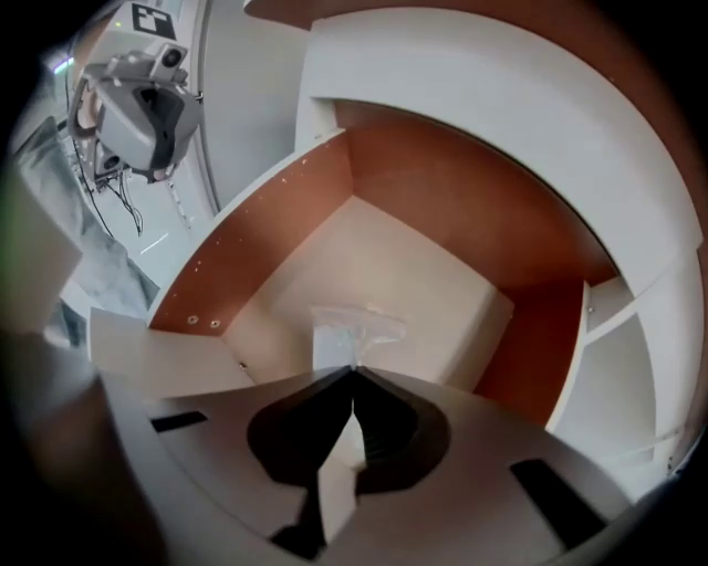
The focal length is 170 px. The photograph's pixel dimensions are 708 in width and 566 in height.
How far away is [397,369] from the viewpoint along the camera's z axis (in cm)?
15.4

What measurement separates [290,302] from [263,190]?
113 mm

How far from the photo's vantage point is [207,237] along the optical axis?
10.2 cm

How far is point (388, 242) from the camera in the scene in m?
0.193

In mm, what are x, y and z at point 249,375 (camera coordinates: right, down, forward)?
(-118, 99, 152)

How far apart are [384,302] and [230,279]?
0.518ft

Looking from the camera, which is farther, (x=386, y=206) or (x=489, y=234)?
(x=386, y=206)

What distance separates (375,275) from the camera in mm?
181

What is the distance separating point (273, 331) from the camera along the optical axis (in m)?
0.165

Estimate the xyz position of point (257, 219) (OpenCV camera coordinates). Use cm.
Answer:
(-9.0, -5.9, 13.2)

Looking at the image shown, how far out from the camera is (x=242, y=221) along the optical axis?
121mm

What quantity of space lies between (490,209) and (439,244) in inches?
2.91

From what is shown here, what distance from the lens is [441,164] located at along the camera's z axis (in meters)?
0.124

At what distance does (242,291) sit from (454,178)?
0.792 feet

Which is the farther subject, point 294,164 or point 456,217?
point 456,217

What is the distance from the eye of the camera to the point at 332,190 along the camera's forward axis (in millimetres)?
184

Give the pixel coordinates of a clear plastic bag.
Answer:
[356, 329]

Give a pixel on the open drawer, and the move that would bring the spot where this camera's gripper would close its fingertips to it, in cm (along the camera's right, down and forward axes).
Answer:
[422,266], offset (8.1, -7.4, 7.6)

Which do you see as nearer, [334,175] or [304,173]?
[304,173]
